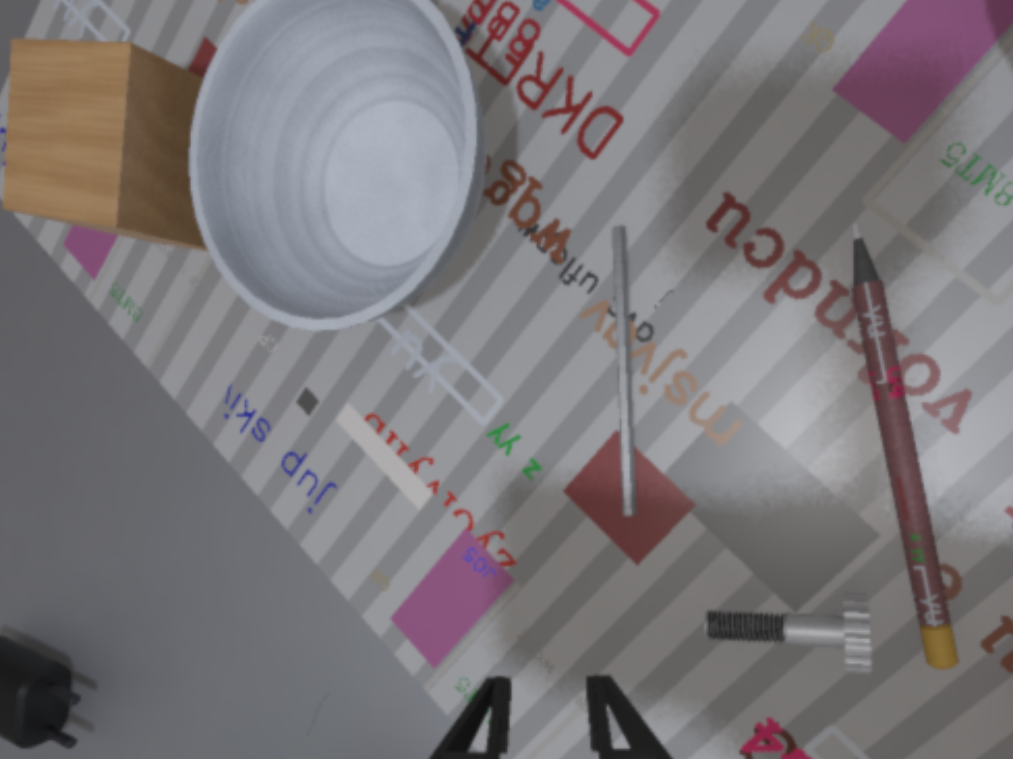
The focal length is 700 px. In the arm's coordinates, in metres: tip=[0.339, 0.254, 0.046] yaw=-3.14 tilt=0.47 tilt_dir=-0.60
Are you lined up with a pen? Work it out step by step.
Pen: at (902, 461)
Going straight down, the gripper lands at: (639, 592)
Error right in the image ≈ 0.067 m
Error up in the image ≈ 0.040 m
Image right, in the arm's axes = (cos(yaw), sin(yaw)) = (cos(-3.14), sin(-3.14)) = (-1.000, -0.002)
Image up, in the arm's axes = (-sin(yaw), cos(yaw)) = (0.002, -1.000)
Move = error right * image right + error up * image up = 0.067 * (-1.000, -0.002) + 0.040 * (0.002, -1.000) = (-0.067, -0.040) m
Target = tip + move = (0.339, 0.254) + (-0.067, -0.040) = (0.272, 0.214) m
Distance to move = sqrt((-0.067)^2 + (-0.040)^2) = 0.078 m
Lined up (within 0.02 m)? 0.078 >= 0.02, so no
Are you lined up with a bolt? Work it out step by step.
Bolt: at (802, 629)
Going straight down, the gripper lands at: (639, 592)
Error right in the image ≈ 0.045 m
Error up in the image ≈ -0.001 m
Image right, in the arm's axes = (cos(yaw), sin(yaw)) = (cos(-3.14), sin(-3.14)) = (-1.000, -0.002)
Image up, in the arm's axes = (-sin(yaw), cos(yaw)) = (0.002, -1.000)
Move = error right * image right + error up * image up = 0.045 * (-1.000, -0.002) + (-0.001) * (0.002, -1.000) = (-0.045, 0.001) m
Target = tip + move = (0.339, 0.254) + (-0.045, 0.001) = (0.294, 0.255) m
Distance to move = sqrt((-0.045)^2 + 0.001^2) = 0.045 m
Lined up (within 0.02 m)? 0.045 >= 0.02, so no
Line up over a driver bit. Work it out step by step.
Driver bit: at (624, 370)
Going straight down, the gripper lands at: (639, 592)
Error right in the image ≈ -0.003 m
Error up in the image ≈ 0.063 m
Image right, in the arm's axes = (cos(yaw), sin(yaw)) = (cos(-3.14), sin(-3.14)) = (-1.000, -0.002)
Image up, in the arm's axes = (-sin(yaw), cos(yaw)) = (0.002, -1.000)
Move = error right * image right + error up * image up = -0.003 * (-1.000, -0.002) + 0.063 * (0.002, -1.000) = (0.003, -0.063) m
Target = tip + move = (0.339, 0.254) + (0.003, -0.063) = (0.342, 0.191) m
Distance to move = sqrt(0.003^2 + (-0.063)^2) = 0.063 m
Lined up before moving (within 0.02 m)? 0.063 >= 0.02, so no
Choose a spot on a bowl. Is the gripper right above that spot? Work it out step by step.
Bowl: at (336, 148)
Going straight down, the gripper lands at: (639, 592)
Error right in the image ≈ -0.097 m
Error up in the image ≈ 0.134 m
Image right, in the arm's axes = (cos(yaw), sin(yaw)) = (cos(-3.14), sin(-3.14)) = (-1.000, -0.002)
Image up, in the arm's axes = (-sin(yaw), cos(yaw)) = (0.002, -1.000)
Move = error right * image right + error up * image up = -0.097 * (-1.000, -0.002) + 0.134 * (0.002, -1.000) = (0.097, -0.134) m
Target = tip + move = (0.339, 0.254) + (0.097, -0.134) = (0.436, 0.120) m
Distance to move = sqrt(0.097^2 + (-0.134)^2) = 0.165 m
Lined up (within 0.02 m)? 0.165 >= 0.02, so no
